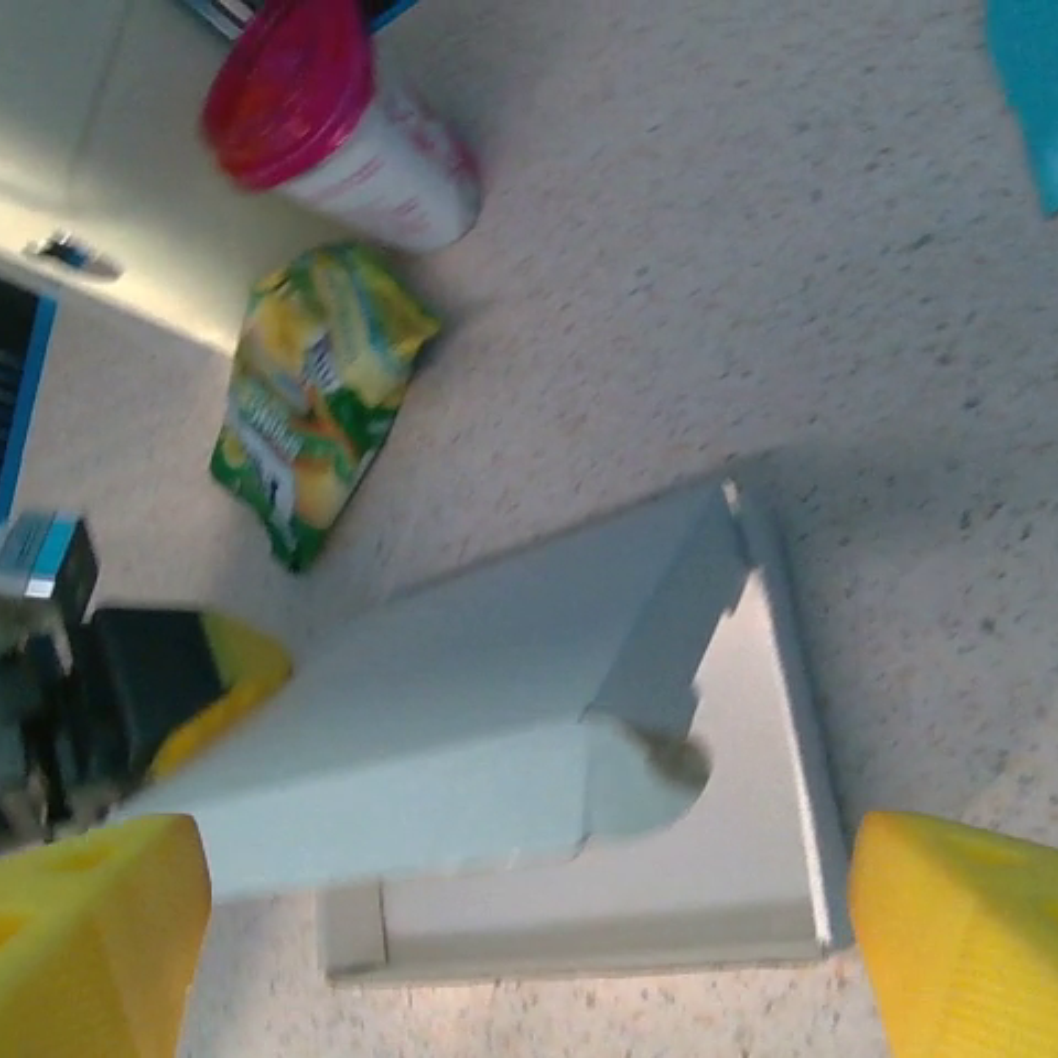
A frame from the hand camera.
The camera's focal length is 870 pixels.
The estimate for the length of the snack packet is 14.9 cm.
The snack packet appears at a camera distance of 39.1 cm.
